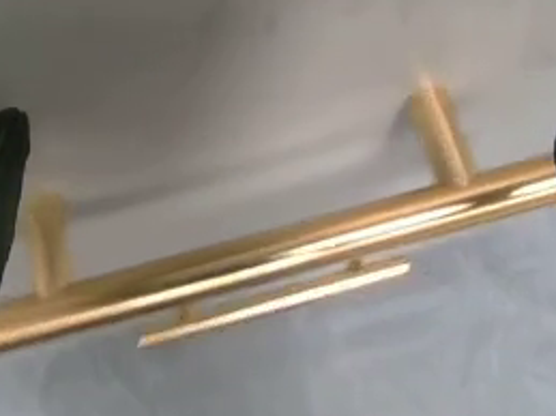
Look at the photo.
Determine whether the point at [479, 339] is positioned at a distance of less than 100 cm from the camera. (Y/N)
Y
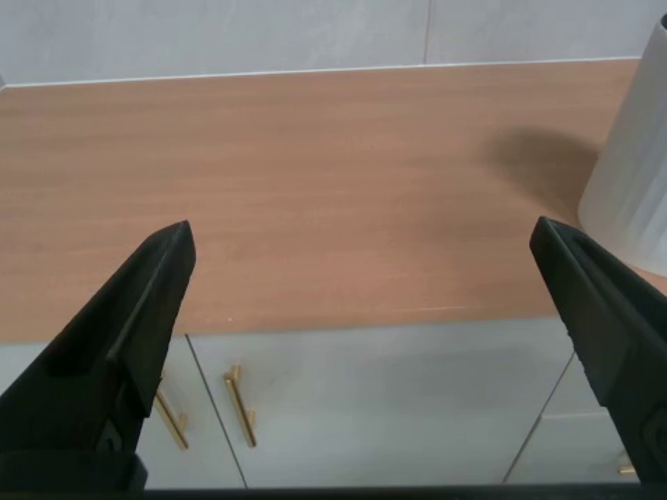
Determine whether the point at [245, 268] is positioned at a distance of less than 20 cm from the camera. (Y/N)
N
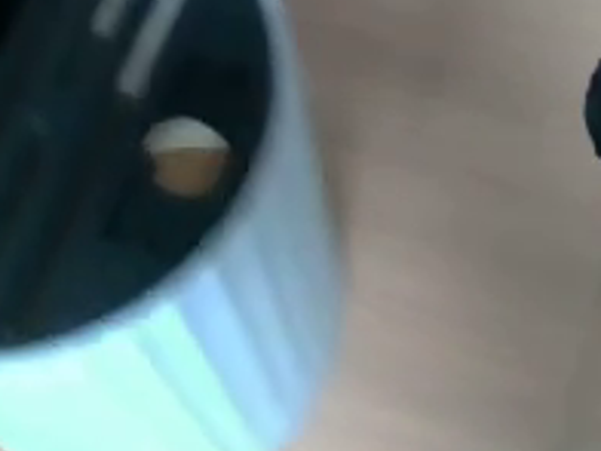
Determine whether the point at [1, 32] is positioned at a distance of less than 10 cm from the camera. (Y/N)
N
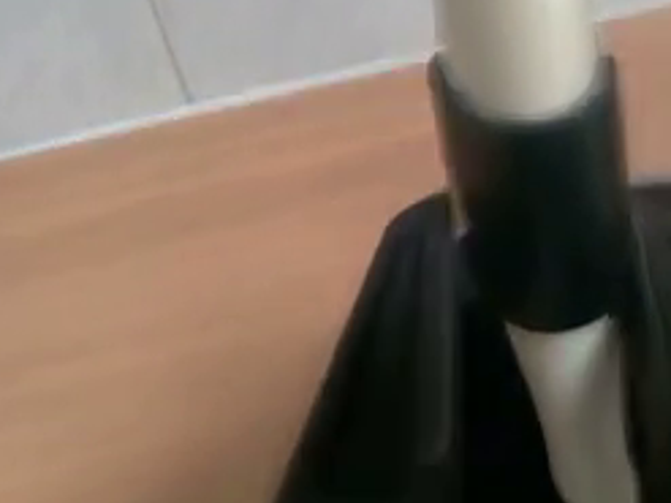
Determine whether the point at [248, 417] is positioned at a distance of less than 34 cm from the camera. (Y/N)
N
